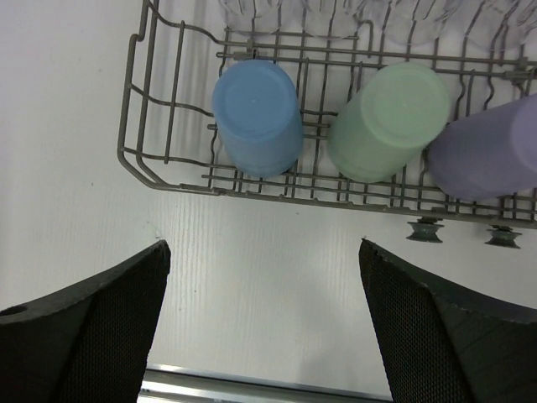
| required lateral move for the lavender cup at column 487, row 151 | right |
| remaining stroke from the fingertips to the blue cup at column 256, row 113 | 4.5 inches |
| the lavender cup at column 487, row 151 distance along gripper axis | 4.2 inches |
| lateral correction for the green cup at column 390, row 117 | right |
| the green cup at column 390, row 117 offset from the gripper tips along pointing direction | 4.2 inches |
